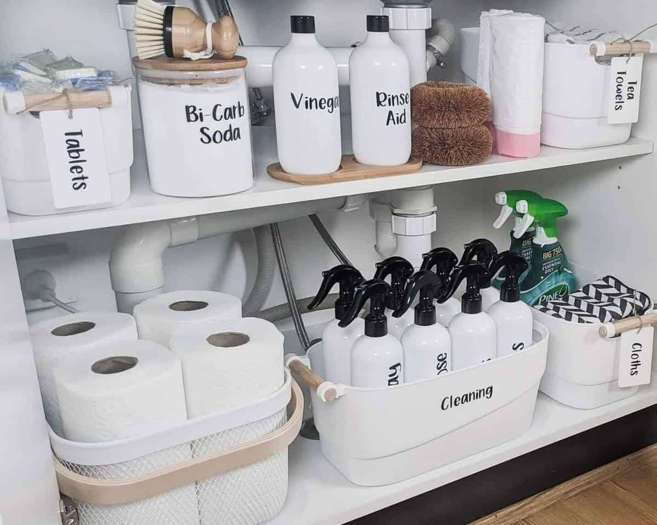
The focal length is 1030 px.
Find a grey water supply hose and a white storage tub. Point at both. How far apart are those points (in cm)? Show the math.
Grey water supply hose: at (289, 287), depth: about 144.4 cm
White storage tub: at (428, 417), depth: about 126.0 cm
Offset in the image plane: about 23.4 cm
Depth offset = 144.4 - 126.0 = 18.4 cm
Straight-line distance = sqrt(offset in the image plane^2 + depth offset^2) = sqrt(23.4^2 + 18.4^2) = 29.8 cm
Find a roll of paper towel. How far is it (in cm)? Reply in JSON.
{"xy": [518, 82], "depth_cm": 134.0}
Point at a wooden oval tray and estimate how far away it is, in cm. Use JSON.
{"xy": [347, 171], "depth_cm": 124.4}
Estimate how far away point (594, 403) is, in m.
1.432
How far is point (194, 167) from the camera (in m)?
1.155
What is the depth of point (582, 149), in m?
1.402
